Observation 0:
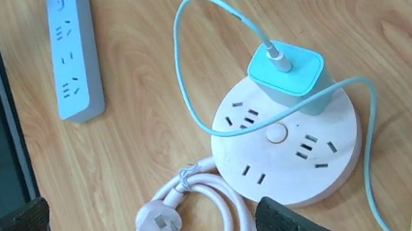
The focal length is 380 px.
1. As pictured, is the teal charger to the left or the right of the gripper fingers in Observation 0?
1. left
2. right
2
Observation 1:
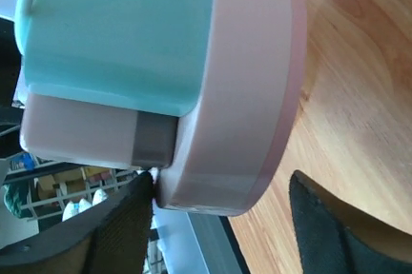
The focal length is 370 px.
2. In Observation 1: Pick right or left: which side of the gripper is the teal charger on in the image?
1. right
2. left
2
